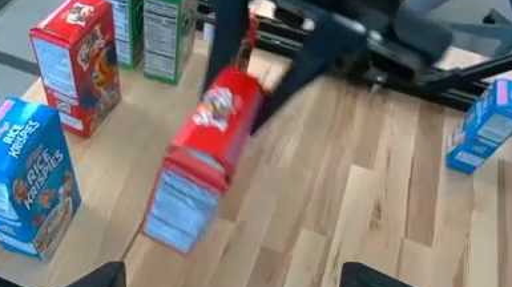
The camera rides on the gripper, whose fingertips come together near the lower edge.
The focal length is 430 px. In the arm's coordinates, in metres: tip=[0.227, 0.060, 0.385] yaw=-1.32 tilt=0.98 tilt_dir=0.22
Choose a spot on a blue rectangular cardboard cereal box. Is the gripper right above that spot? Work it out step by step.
Blue rectangular cardboard cereal box: at (15, 165)
Spot straight below the gripper: below the image
Gap right in the image ≈ -0.129 m
Gap up in the image ≈ 0.145 m
Image right, in the arm's axes = (cos(yaw), sin(yaw)) = (cos(-1.32), sin(-1.32)) = (0.248, -0.969)
Image up, in the arm's axes = (-sin(yaw), cos(yaw)) = (0.969, 0.248)
Move = gap right × image right + gap up × image up = -0.129 × (0.248, -0.969) + 0.145 × (0.969, 0.248) = (0.109, 0.161) m
Goal = tip + move = (0.227, 0.060) + (0.109, 0.161) = (0.336, 0.221) m
Distance to move = √(0.109² + 0.161²) = 0.194 m
Lined up (within 0.02 m)? 0.194 ≥ 0.02, so no
